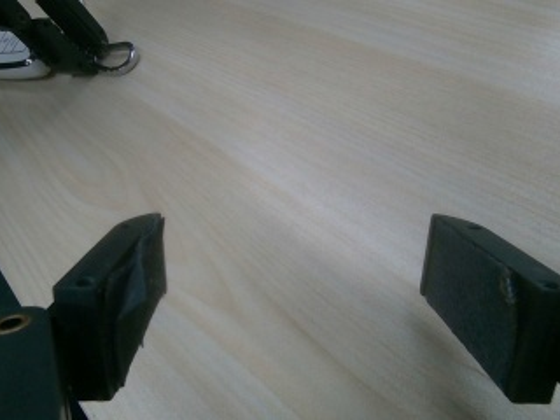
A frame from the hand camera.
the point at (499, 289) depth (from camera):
75 millimeters
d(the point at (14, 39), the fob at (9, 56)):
15 millimeters
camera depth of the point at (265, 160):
168 millimeters
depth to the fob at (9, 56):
239 millimeters
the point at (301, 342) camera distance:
131 millimeters
